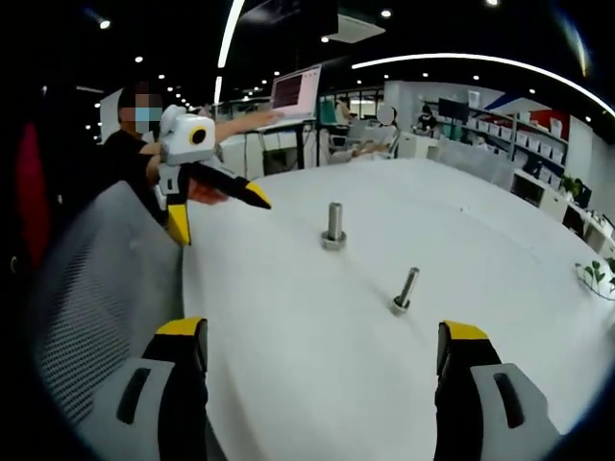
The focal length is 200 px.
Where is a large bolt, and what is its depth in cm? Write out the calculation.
Location: (333, 237)
Edge pixels: (333, 203), (333, 250)
Apparent span = 250 − 203 = 47 px
Physical span ≈ 6.8 cm
Depth = focal length × physical span ÷ apparent span = 200 × 6.8 ÷ 47 = 28.9 cm
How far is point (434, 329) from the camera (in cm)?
17.2
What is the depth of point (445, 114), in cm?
266.4
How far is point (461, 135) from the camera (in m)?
2.948
